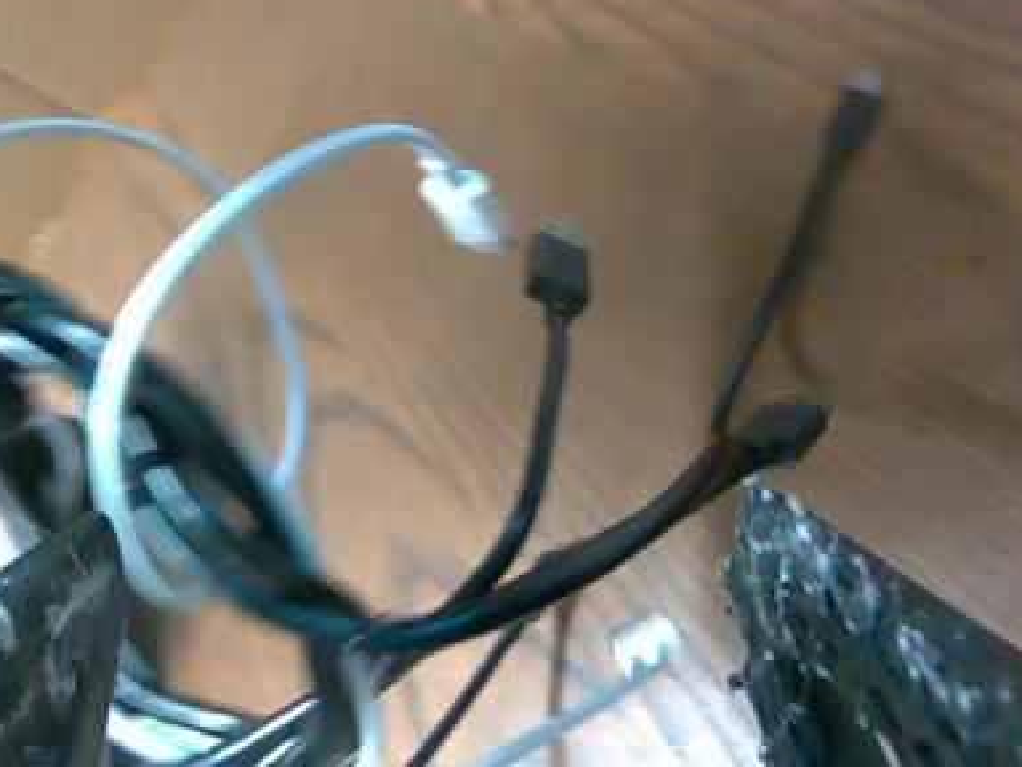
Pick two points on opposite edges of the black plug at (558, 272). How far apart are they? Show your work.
True size ≈ 2.0 cm
Edge pixels: (556, 315), (561, 227)
Size in the image = √((561 - 556)² + (315 - 227)²) = 88 px
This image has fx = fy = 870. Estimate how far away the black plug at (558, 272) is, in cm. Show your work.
Distance = focal length · true size / size in the image = 870 · 2.0 / 88 = 19.8 cm
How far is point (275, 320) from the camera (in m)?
0.501
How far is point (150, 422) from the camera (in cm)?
12.3
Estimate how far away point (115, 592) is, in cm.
9.0
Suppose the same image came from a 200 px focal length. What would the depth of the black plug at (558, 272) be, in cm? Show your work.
Distance = focal length · true size / size in the image = 200 · 2.0 / 88 = 4.5 cm
